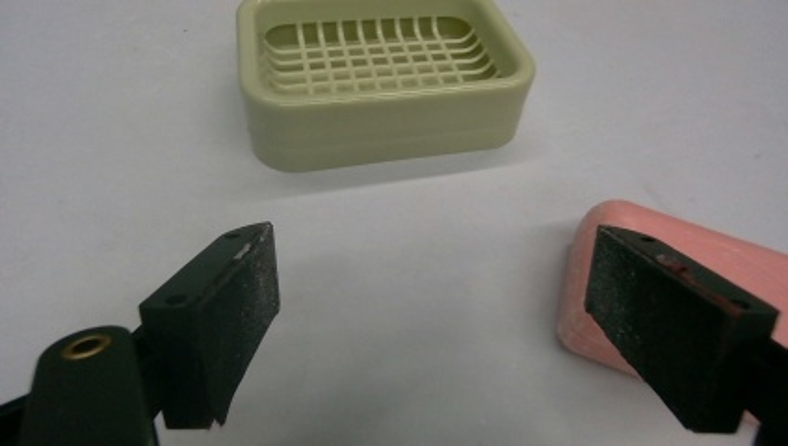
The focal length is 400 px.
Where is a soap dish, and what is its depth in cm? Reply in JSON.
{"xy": [381, 78], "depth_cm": 18.1}
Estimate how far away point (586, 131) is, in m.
0.198
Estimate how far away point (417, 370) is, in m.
0.127
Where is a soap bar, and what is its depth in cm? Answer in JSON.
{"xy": [738, 261], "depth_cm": 12.7}
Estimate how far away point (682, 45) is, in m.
0.253
